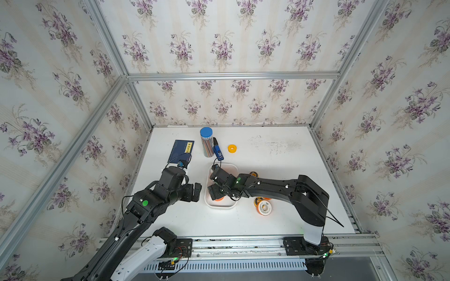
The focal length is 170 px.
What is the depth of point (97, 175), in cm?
78.2
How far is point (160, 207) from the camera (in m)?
0.467
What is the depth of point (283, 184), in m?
0.523
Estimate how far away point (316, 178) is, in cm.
97.6
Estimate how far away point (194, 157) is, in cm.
107.0
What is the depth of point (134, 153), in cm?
107.7
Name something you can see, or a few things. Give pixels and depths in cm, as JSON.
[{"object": "blue stapler", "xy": [219, 156], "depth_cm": 102.8}, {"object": "yellow tape roll", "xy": [232, 148], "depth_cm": 109.8}, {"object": "aluminium front rail", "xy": [251, 248], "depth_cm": 76.2}, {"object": "blue-lidded pencil tube", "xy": [206, 133], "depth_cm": 93.5}]
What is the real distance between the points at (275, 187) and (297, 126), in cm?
85.3
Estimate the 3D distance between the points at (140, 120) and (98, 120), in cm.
45.0
